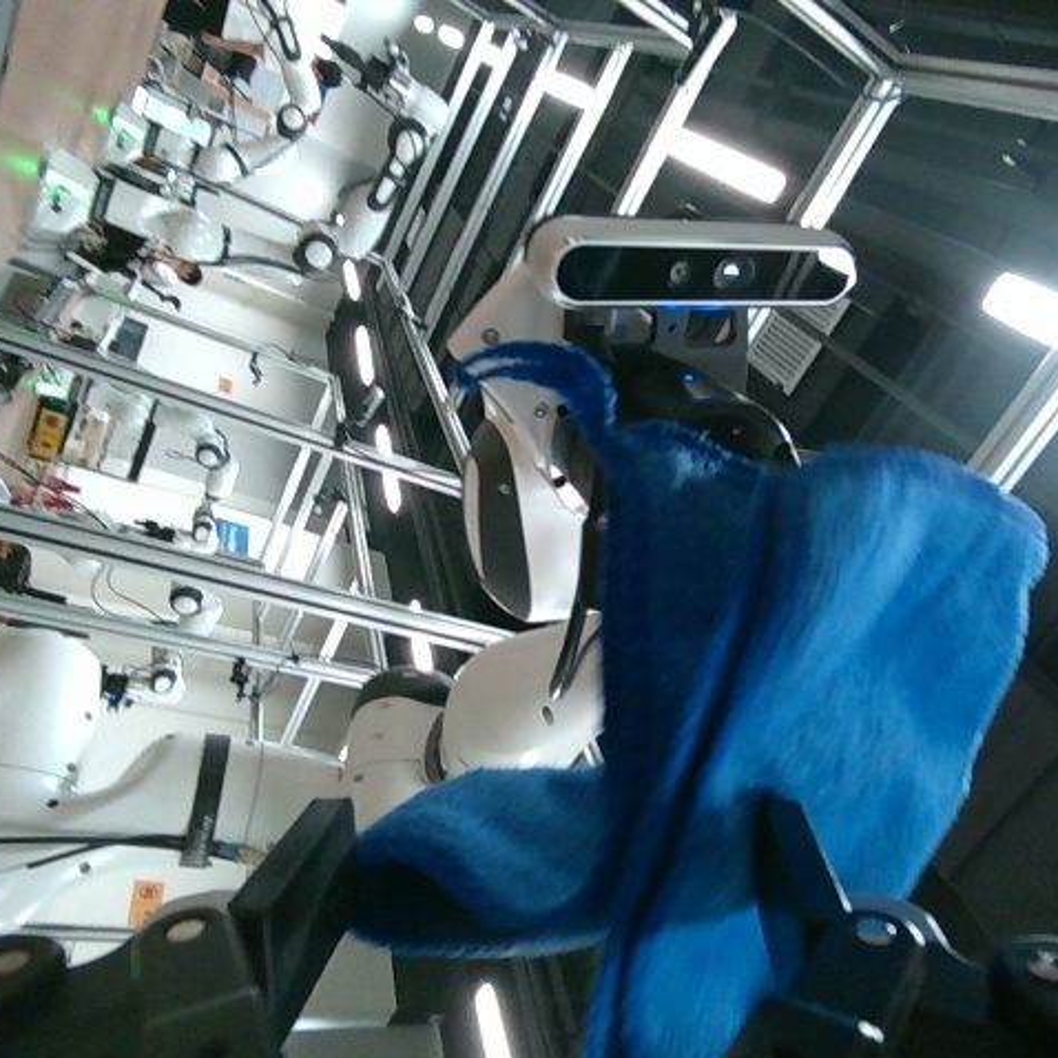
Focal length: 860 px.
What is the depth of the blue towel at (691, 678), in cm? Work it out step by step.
True size ≈ 10.0 cm
Edges: (591, 1017), (755, 464)
Apparent size = √((755 − 591)² + (1017 − 464)²) = 577 px
Distance from the camera = focal length × true size / apparent size = 860 × 10.0 / 577 = 14.9 cm
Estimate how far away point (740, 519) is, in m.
0.148
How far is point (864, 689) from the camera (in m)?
0.154
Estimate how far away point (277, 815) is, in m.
0.731
